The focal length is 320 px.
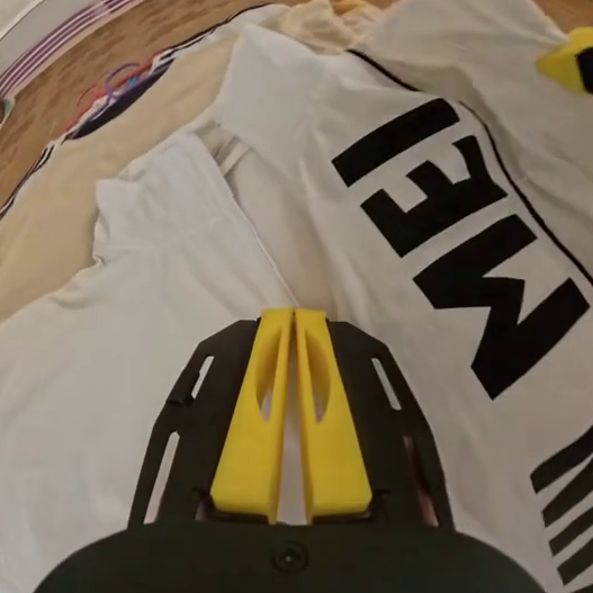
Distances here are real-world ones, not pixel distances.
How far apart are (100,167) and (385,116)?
0.270 m

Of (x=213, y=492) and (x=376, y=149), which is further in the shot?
(x=376, y=149)

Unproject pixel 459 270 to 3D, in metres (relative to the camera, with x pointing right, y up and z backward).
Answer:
(0.075, 0.013, -0.134)

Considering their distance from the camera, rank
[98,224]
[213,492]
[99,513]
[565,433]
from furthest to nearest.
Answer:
[98,224], [99,513], [565,433], [213,492]

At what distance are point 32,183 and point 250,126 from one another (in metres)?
0.326

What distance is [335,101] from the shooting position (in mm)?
168

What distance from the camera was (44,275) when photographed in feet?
0.750

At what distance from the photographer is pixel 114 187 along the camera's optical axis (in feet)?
0.726

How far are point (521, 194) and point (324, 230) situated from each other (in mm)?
110

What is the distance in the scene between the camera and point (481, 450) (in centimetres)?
11.1

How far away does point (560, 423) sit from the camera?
10.3 centimetres

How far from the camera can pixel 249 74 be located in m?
0.172

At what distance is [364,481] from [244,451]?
0.028 metres

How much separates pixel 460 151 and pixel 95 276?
9.96 inches

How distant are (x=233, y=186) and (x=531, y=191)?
0.178 m

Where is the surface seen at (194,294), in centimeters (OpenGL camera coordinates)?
(-6.0, 0.2, -17.9)

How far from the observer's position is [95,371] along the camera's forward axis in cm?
17.4

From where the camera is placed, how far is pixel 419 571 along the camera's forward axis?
40 millimetres

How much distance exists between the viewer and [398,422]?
75mm

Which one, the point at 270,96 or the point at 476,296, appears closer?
the point at 476,296

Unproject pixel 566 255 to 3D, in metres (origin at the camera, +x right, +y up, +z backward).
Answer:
(0.133, 0.022, -0.121)

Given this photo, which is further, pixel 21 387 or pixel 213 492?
pixel 21 387

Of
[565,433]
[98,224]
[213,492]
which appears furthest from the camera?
[98,224]
